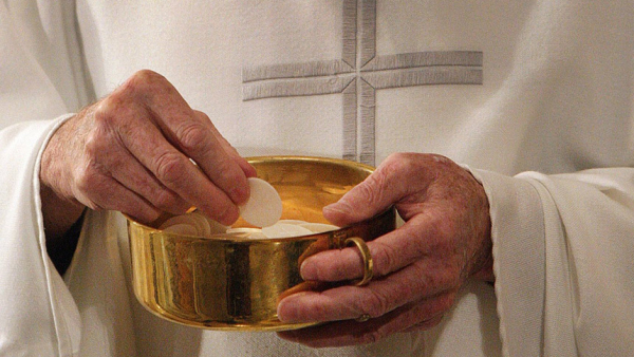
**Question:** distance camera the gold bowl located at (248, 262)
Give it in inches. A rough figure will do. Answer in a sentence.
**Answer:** The gold bowl located at (248, 262) appears at a camera distance of 22 inches.

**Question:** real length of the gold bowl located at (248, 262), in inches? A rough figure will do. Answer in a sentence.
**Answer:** End to end, the gold bowl located at (248, 262) spans about 6 inches.

